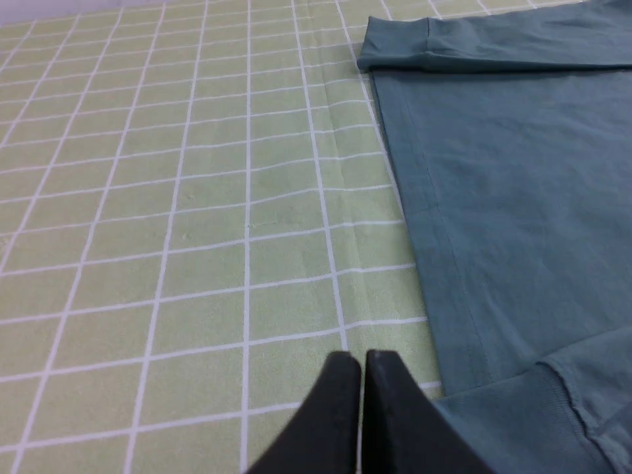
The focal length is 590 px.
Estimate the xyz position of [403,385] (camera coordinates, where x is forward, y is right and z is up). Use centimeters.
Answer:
(9.8, 1.5, -2.5)

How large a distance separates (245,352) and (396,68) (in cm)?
30.9

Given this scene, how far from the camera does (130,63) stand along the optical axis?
1.866ft

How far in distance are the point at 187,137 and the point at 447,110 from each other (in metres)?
0.195

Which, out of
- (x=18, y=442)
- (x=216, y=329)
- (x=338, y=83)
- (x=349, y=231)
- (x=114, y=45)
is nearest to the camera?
(x=18, y=442)

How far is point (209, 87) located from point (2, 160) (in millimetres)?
167

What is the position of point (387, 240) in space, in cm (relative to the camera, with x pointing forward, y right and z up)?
(33.8, 4.1, -0.2)

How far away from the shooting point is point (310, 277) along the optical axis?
1.058ft

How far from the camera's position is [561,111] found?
413mm

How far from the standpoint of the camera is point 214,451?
0.819 ft

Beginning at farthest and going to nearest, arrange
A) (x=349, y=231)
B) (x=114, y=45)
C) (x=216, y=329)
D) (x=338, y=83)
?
(x=114, y=45) → (x=338, y=83) → (x=349, y=231) → (x=216, y=329)

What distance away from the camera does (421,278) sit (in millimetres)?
310

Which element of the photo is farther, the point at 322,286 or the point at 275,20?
the point at 275,20

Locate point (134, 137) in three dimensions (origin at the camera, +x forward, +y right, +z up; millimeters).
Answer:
(462, -137, 76)

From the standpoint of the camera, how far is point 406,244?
1.098 ft

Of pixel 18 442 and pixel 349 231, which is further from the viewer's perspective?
pixel 349 231

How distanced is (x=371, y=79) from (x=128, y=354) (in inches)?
12.07

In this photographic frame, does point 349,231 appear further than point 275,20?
No

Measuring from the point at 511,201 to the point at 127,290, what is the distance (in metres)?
0.226

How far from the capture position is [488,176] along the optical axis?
1.210ft

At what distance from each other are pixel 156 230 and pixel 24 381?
0.376ft

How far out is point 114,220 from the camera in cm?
38.2

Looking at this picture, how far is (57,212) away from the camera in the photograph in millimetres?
395
